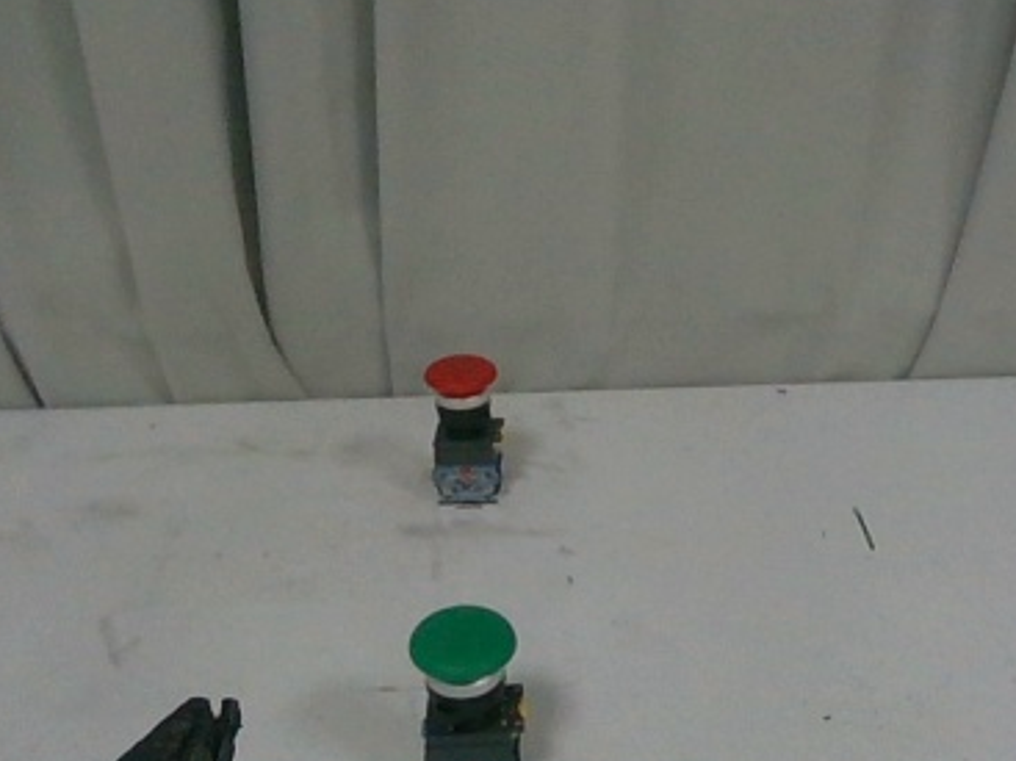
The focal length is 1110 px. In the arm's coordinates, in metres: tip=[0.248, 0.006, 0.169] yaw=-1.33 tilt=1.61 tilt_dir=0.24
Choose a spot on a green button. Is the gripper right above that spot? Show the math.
Green button: at (466, 709)
Going straight down, the gripper lands: below the image
Gap right in the image ≈ -0.042 m
Gap up in the image ≈ 0.229 m
Image right, in the arm's axes = (cos(yaw), sin(yaw)) = (cos(-1.33), sin(-1.33)) = (0.238, -0.971)
Image up, in the arm's axes = (-sin(yaw), cos(yaw)) = (0.971, 0.238)
Move = gap right × image right + gap up × image up = -0.042 × (0.238, -0.971) + 0.229 × (0.971, 0.238) = (0.212, 0.095) m
Goal = tip + move = (0.248, 0.006) + (0.212, 0.095) = (0.460, 0.101) m
Length of the move = √(0.212² + 0.095²) = 0.232 m
Lined up (within 0.02 m)? 0.232 ≥ 0.02, so no
